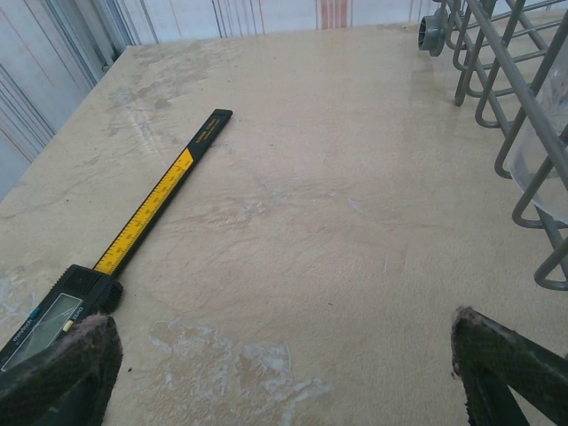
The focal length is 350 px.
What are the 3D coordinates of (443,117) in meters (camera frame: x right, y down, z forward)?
(0.120, -0.069, 0.253)

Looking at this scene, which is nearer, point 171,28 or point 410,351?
point 410,351

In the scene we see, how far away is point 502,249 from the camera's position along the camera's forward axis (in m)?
0.178

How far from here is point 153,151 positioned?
0.271 metres

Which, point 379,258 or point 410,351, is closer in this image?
point 410,351

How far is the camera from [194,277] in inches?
7.51

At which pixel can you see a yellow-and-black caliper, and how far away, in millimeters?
(151, 209), 219 millimeters

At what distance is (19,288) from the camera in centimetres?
20.0

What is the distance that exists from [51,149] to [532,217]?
0.351m

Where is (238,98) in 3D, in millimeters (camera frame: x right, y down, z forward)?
(-37, -99, 305)

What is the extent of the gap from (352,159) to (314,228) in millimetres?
64

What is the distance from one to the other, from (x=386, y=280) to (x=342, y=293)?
0.024m

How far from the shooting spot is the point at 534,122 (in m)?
0.123

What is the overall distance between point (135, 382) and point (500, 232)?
0.199 m

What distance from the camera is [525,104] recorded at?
0.128m

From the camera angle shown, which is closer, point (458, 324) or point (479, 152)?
point (458, 324)

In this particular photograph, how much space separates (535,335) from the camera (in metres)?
0.150

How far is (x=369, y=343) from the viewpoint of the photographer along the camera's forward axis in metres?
0.156
